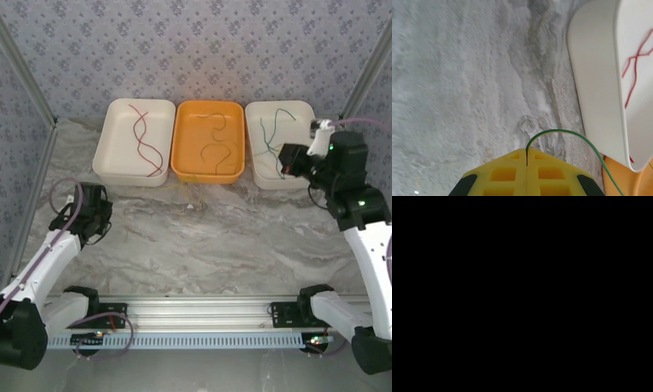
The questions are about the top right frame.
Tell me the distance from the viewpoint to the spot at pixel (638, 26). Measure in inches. Around 12.7 inches.
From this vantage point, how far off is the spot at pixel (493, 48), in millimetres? It's roughly 168 millimetres from the lens.
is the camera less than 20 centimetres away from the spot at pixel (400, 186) yep
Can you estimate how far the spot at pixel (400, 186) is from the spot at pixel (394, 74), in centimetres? Estimated: 9.7 centimetres.
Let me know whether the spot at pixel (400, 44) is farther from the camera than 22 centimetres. nope
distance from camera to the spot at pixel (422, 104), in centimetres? It's about 13.9 centimetres away.
